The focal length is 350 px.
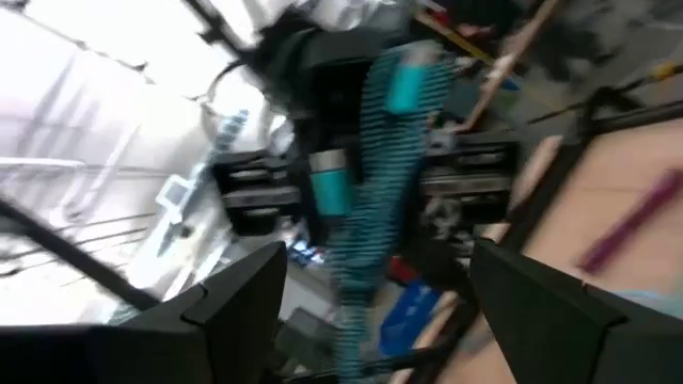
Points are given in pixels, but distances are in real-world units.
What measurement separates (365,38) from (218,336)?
18.1 cm

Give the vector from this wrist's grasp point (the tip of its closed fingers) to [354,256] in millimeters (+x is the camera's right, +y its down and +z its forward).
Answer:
(-5, 8, 40)

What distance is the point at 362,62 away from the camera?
18.6 cm

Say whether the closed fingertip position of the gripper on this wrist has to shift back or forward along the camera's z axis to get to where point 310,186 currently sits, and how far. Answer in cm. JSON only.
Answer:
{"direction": "forward", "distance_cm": 8.0}

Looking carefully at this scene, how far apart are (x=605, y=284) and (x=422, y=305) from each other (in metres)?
1.91

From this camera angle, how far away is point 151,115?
9.569 feet

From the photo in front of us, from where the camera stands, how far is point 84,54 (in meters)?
2.13

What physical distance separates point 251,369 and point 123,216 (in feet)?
12.70

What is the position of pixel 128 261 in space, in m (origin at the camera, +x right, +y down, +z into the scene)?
(-2.325, 0.727, 3.723)

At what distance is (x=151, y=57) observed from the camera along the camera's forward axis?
2.57m

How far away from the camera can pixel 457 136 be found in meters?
0.20

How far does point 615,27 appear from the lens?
9.299 feet

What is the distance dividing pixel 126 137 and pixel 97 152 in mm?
249

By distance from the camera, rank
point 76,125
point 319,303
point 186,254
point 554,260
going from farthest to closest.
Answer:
point 319,303 → point 186,254 → point 76,125 → point 554,260

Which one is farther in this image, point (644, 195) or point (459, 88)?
point (459, 88)

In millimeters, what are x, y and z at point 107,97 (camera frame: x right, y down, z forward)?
(-1673, -690, 2433)

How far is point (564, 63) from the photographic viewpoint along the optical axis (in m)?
3.03

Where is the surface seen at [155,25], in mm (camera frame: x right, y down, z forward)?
(-1341, -1213, 2449)

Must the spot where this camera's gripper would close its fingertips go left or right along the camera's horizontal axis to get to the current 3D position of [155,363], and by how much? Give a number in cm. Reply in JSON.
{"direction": "left", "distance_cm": 3.5}

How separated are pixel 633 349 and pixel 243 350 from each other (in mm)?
70

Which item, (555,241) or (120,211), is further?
(120,211)

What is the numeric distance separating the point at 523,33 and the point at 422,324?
6.550ft

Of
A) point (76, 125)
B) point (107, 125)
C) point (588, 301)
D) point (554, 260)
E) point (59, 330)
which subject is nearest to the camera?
point (59, 330)

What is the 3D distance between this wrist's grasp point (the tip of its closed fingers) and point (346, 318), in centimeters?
4.7

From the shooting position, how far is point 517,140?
7.30 inches

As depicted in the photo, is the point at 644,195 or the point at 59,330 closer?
the point at 59,330

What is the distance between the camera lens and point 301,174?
19.0 centimetres
